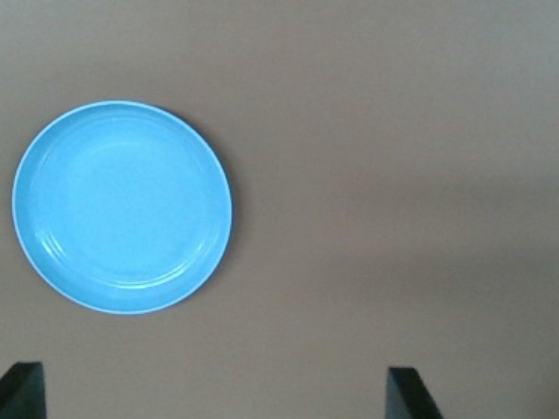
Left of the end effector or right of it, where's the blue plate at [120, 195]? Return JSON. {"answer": "left"}
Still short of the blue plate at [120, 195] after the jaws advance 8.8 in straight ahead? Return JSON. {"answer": true}
